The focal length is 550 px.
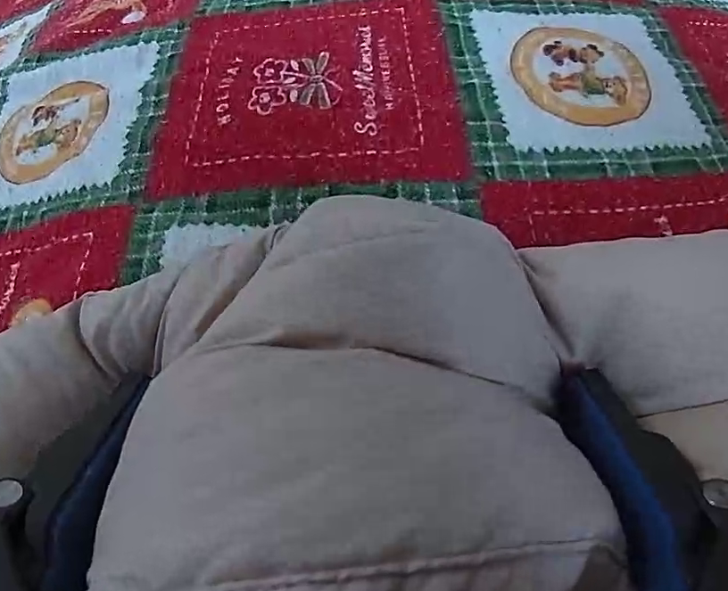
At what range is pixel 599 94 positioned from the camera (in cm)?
15.7

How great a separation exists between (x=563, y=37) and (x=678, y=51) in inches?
1.91

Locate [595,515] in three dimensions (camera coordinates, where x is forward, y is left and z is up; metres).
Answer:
(0.065, -0.030, -0.030)

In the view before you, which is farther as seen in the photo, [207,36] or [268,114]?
[207,36]

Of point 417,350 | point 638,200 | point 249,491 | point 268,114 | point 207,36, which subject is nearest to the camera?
point 249,491

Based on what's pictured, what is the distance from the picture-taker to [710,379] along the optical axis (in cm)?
9.4

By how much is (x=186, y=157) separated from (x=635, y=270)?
126 millimetres

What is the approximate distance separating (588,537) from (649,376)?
0.160 feet

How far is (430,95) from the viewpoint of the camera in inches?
6.24

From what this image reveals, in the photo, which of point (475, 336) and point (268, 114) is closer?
point (475, 336)

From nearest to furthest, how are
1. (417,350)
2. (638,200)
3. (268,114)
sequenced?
1. (417,350)
2. (638,200)
3. (268,114)

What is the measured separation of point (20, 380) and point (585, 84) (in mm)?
179

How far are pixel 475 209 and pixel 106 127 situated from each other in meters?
0.125

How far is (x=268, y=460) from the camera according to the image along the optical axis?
0.210 ft

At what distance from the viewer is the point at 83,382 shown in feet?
0.324

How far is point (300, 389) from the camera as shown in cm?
7.1

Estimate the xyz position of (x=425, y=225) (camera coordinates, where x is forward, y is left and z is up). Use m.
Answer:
(0.095, -0.011, 0.012)

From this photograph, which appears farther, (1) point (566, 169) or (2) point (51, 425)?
(1) point (566, 169)

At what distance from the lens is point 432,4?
0.185 meters

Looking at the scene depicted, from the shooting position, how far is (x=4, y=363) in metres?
0.099

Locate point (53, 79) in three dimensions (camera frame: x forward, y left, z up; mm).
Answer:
(187, 129, 85)

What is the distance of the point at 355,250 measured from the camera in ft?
0.290
